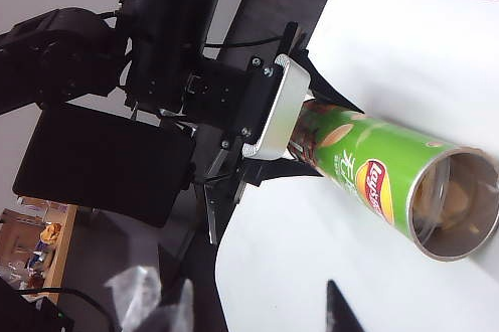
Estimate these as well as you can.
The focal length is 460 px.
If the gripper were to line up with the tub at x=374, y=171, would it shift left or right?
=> To grasp the tub at x=374, y=171, the jaws have to slide right.
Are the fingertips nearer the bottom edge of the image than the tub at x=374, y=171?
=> Yes.
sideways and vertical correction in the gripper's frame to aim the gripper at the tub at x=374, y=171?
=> To line the gripper up with the tub at x=374, y=171 in its own frame, it should move 5.5 centimeters to the right and 10.8 centimeters down.
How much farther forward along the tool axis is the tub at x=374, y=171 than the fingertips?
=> The approach depth from the fingertips to the tub at x=374, y=171 is about 17.0 centimeters.
